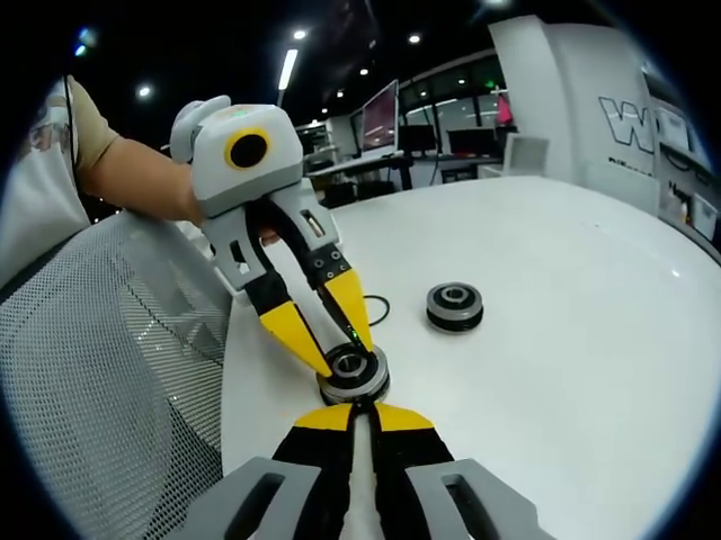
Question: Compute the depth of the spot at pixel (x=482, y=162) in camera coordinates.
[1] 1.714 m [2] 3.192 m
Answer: 1

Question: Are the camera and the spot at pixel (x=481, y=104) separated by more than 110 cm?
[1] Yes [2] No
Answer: 1

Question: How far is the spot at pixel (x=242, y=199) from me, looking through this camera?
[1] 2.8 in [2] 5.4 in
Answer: 2

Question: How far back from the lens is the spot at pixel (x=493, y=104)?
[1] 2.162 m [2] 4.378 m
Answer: 1

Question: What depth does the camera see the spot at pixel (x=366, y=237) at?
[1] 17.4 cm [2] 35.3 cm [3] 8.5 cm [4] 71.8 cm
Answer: 2

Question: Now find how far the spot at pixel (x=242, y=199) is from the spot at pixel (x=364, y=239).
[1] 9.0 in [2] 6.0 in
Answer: 1

